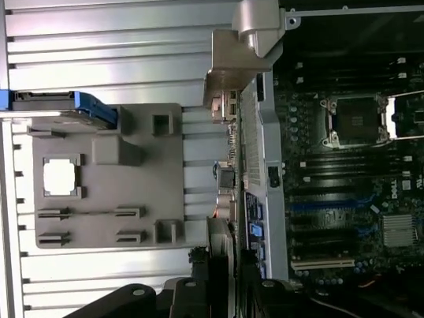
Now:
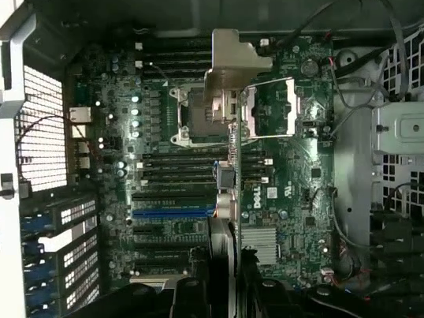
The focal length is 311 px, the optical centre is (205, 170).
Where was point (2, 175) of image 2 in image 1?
[270, 168]
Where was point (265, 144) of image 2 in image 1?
[399, 145]
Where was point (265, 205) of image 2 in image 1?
[400, 196]
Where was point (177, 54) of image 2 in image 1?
[326, 72]
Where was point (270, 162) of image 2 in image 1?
[410, 158]
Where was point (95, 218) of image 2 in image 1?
hidden
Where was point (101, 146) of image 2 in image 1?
hidden
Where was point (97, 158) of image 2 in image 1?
hidden
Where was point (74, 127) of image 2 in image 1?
hidden
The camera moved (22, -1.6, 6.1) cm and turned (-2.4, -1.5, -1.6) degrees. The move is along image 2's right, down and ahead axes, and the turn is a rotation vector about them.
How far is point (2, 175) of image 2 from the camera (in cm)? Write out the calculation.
Same point in image 1: (270, 168)
Lens distortion: small
With the camera's turn undone = (270, 168) rotated by (2.4, 1.5, 1.6) degrees = (279, 157)
Parallax in x = 279 - 2 = 277 px
Pixels from centre = 279 - 205 = 74 px
Depth = (focal length · move right - pixels from centre · move ahead) / parallax = (311 · 22 - 74 · 6.1) / 277 = (6842 - 451.4) / 277 = 6390.6 / 277 = 23.1 cm
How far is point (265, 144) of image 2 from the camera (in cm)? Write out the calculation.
Same point in image 1: (399, 145)
Lens distortion: small
With the camera's turn undone = (399, 145) rotated by (2.4, 1.5, 1.6) degrees = (412, 137)
Parallax in x = 412 - 265 = 147 px
Pixels from centre = 412 - 205 = 207 px
Depth = (focal length · move right - pixels from centre · move ahead) / parallax = (311 · 22 - 207 · 6.1) / 147 = (6842 - 1262.7) / 147 = 5579.3 / 147 = 38.0 cm
